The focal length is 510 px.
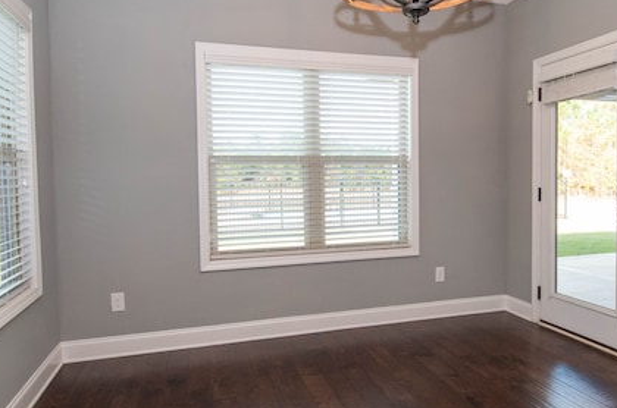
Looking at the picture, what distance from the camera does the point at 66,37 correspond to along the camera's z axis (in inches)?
144

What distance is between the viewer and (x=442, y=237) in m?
4.43

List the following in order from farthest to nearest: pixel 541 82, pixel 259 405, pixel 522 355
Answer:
pixel 541 82 > pixel 522 355 > pixel 259 405

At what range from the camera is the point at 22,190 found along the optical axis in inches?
121

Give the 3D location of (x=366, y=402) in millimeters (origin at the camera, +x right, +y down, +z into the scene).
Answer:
(324, 1107, 2759)

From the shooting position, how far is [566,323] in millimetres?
3807

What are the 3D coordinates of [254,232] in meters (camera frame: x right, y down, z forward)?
(-0.40, 0.23, 4.01)

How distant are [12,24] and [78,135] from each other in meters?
0.87

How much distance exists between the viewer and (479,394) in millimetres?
2798

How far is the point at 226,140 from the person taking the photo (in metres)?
3.95

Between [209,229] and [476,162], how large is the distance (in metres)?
2.39

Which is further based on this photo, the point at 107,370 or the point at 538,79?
the point at 538,79

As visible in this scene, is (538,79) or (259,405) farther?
(538,79)

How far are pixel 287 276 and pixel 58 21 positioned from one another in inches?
92.4

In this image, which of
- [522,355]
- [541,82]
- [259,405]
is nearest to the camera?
[259,405]

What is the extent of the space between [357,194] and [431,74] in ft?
3.99

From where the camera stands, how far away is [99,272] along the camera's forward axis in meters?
3.70

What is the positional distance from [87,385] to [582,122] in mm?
3824

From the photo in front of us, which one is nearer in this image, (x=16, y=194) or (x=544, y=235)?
(x=16, y=194)

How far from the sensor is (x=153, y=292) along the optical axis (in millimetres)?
3798

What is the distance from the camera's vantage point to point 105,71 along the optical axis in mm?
3721

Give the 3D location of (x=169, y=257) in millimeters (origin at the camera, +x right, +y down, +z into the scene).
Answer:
(-1001, 399, 3829)

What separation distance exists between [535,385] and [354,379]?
3.56ft
